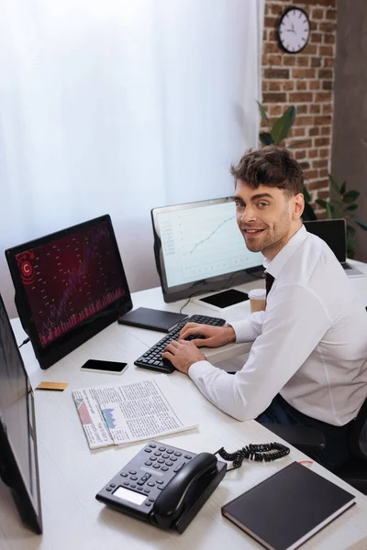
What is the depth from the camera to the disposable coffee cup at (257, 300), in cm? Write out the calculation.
Opposite edges: (257, 288), (257, 312)
Actual size across the view ~ 9.3 cm
Apparent size = 312 - 288 = 24 px
Focal length ~ 510 px
Depth = focal length * actual size / apparent size = 510 * 9.3 / 24 = 197.6 cm
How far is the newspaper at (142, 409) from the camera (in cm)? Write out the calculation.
Opposite edges: (84, 435), (194, 418)
Actual size across the view ~ 29.7 cm
Apparent size = sqrt((194 - 84)**2 + (435 - 418)**2) = 111 px
Depth = focal length * actual size / apparent size = 510 * 29.7 / 111 = 136.5 cm
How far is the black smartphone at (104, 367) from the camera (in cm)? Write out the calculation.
Opposite edges: (83, 364), (125, 368)
Actual size across the view ~ 13.8 cm
Apparent size = sqrt((125 - 83)**2 + (368 - 364)**2) = 42 px
Depth = focal length * actual size / apparent size = 510 * 13.8 / 42 = 167.6 cm
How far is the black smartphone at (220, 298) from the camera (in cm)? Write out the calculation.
Opposite edges: (206, 304), (246, 293)
Actual size across the view ~ 18.6 cm
Apparent size = sqrt((246 - 206)**2 + (304 - 293)**2) = 41 px
Depth = focal length * actual size / apparent size = 510 * 18.6 / 41 = 231.4 cm
